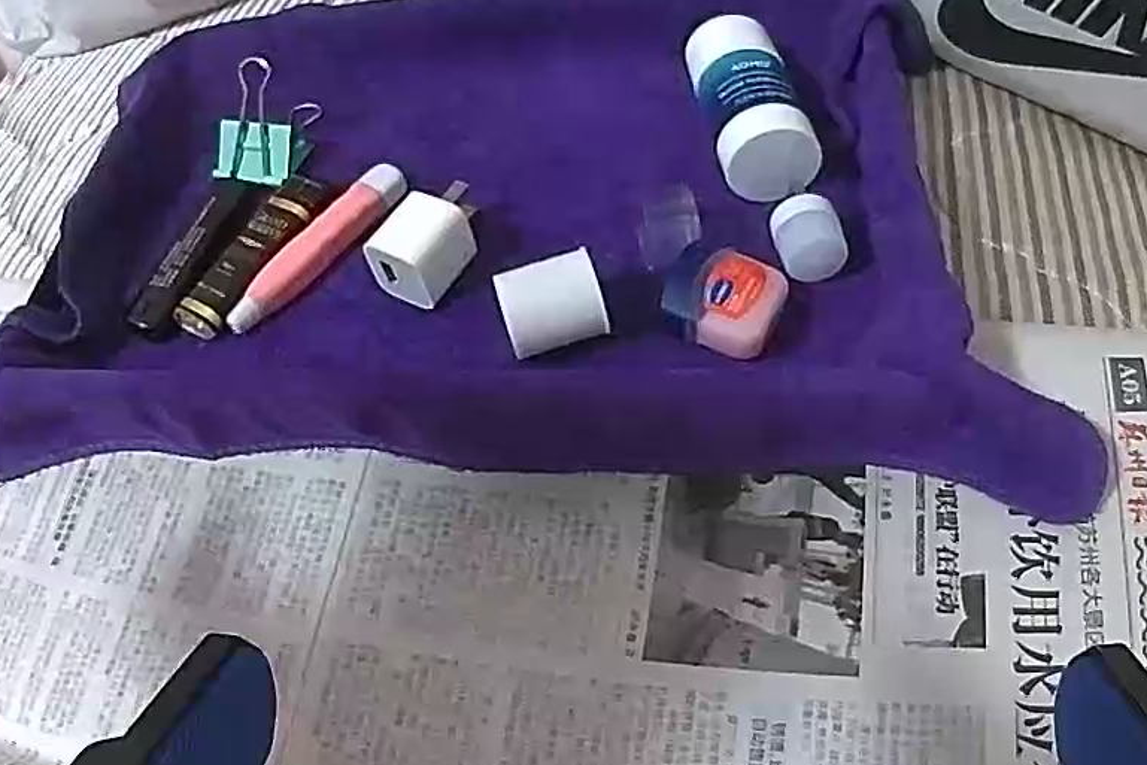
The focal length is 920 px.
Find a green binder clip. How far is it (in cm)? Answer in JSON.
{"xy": [255, 148], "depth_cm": 35.4}
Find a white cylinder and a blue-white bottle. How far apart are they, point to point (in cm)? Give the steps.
White cylinder: pixel (554, 301), depth ~ 28.2 cm
Blue-white bottle: pixel (750, 108), depth ~ 31.5 cm
Difference in the image plane ~ 9.7 cm
Depth difference = 31.5 - 28.2 = 3.3 cm
Distance = sqrt(difference in the image plane**2 + depth difference**2) = sqrt(9.7**2 + 3.3**2) = 10.2 cm
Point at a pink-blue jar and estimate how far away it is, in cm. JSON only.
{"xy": [728, 297], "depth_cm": 28.5}
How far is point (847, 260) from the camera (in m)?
0.314
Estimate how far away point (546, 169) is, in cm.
35.1
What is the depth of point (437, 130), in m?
0.370
